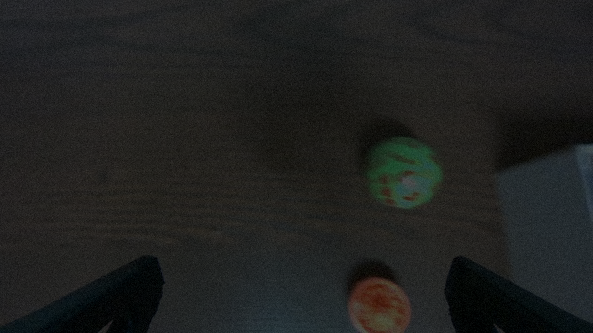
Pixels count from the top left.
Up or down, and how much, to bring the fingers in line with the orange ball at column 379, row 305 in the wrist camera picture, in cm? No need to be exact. down: 16
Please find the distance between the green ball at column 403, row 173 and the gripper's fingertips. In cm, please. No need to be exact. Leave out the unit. 18
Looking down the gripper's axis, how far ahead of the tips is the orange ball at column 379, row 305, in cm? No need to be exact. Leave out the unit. 11
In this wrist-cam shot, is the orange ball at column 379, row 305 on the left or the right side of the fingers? right
